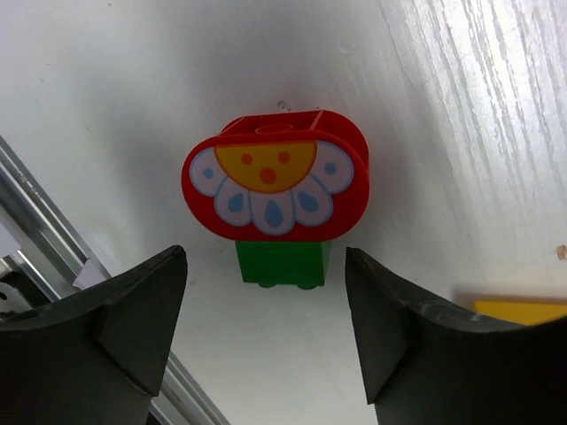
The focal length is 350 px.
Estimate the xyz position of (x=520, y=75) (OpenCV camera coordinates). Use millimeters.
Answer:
(78, -45, 110)

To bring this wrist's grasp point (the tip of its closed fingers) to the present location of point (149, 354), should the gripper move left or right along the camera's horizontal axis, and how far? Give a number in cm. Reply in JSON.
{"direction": "left", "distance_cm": 3.4}

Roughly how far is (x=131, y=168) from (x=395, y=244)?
0.123m

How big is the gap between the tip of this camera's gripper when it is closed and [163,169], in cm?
5.9

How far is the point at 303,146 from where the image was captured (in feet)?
0.341

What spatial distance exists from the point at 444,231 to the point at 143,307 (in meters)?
0.116

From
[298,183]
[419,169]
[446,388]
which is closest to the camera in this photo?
[446,388]

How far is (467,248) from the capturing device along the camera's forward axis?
0.141 meters

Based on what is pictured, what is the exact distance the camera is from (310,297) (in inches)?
6.74

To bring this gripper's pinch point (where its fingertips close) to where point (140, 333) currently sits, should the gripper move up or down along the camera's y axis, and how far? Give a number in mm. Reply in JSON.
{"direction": "down", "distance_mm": 17}

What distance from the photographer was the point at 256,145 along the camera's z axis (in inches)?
4.22

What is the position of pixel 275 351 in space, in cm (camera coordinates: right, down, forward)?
(0.0, 7.6, 19.5)

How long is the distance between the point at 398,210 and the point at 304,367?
0.109 meters

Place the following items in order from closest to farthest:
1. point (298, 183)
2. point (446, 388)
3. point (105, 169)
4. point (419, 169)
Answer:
point (446, 388) < point (298, 183) < point (419, 169) < point (105, 169)

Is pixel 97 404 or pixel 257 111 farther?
pixel 257 111

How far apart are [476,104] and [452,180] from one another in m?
0.028

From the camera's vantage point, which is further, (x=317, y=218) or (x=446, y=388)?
(x=317, y=218)

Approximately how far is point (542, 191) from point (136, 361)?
5.81 inches

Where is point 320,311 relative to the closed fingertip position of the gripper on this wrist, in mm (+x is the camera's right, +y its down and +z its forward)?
(27, 31, 25)

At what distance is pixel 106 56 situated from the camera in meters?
0.138

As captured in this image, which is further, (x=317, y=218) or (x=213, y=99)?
(x=213, y=99)

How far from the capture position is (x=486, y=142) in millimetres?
121

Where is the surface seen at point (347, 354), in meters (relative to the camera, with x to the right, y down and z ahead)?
(0.038, 0.074, 0.184)

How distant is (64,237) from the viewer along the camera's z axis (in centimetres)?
20.5

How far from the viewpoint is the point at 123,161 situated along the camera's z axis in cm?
15.9

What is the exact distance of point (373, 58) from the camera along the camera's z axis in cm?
11.8

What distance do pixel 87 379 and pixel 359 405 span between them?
0.172m
